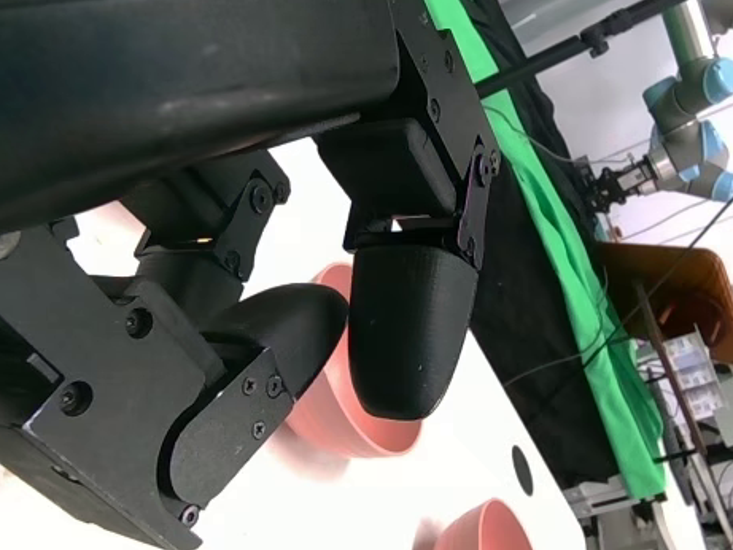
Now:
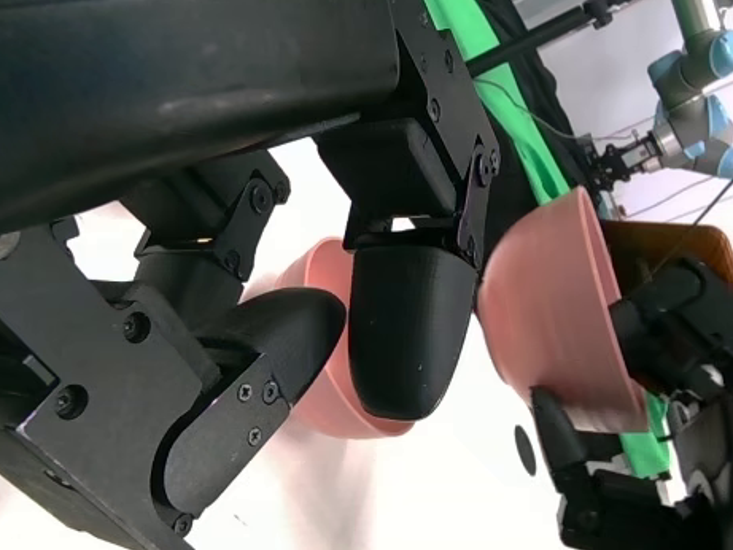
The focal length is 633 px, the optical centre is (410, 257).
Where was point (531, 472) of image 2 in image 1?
[528, 493]
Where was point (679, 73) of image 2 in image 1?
[674, 99]
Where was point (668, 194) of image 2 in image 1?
[663, 217]
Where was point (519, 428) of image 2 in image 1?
[516, 448]
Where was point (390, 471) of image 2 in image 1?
[390, 488]
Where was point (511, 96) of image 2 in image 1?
[509, 120]
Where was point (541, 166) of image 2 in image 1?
[538, 189]
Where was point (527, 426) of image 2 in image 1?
[524, 446]
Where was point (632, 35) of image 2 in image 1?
[627, 62]
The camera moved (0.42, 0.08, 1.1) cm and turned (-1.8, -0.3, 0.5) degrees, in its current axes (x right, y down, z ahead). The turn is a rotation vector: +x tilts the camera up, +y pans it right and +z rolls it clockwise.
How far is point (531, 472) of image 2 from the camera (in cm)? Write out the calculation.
Match in image 1: (528, 493)
Lens distortion: small
Corrected for the turn = (528, 493) rotated by (1.8, 0.3, -0.5) degrees = (532, 470)
Disparity in y = 470 - 472 = -2 px, too small to triangulate
Estimated depth ≈ 69.3 cm
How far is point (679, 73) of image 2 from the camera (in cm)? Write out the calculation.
Match in image 1: (674, 99)
Lens distortion: small
Corrected for the turn = (674, 99) rotated by (1.8, 0.3, -0.5) degrees = (679, 75)
Disparity in y = 75 - 73 = 2 px, too small to triangulate
Estimated depth ≈ 130.4 cm
